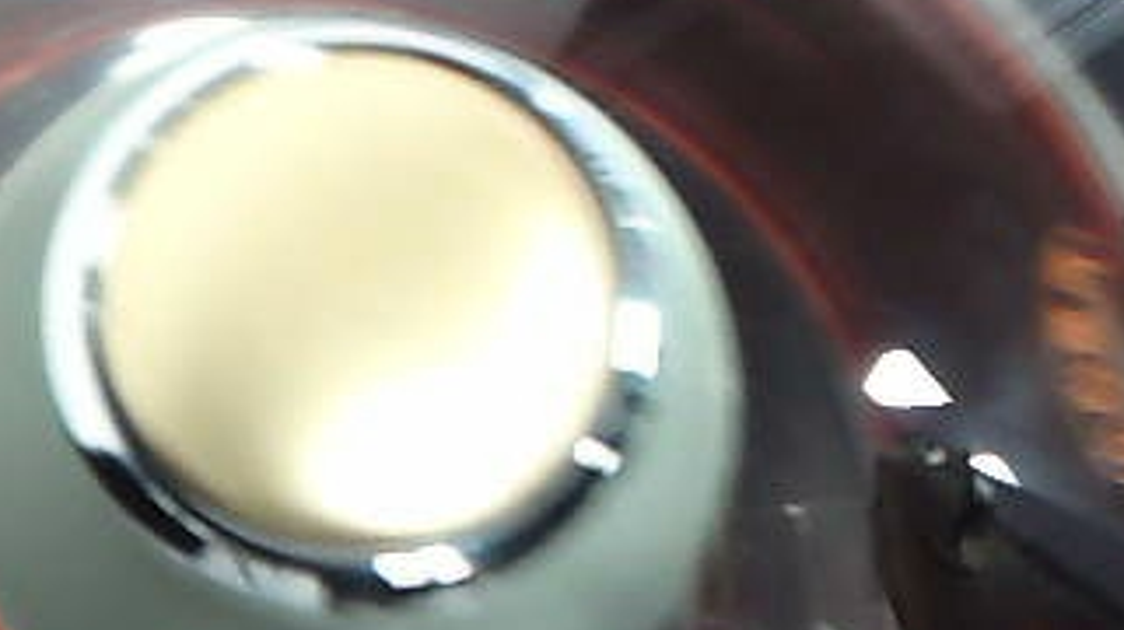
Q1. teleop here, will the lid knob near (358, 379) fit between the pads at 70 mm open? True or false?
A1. true

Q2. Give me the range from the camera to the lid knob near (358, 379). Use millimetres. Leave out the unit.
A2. 119

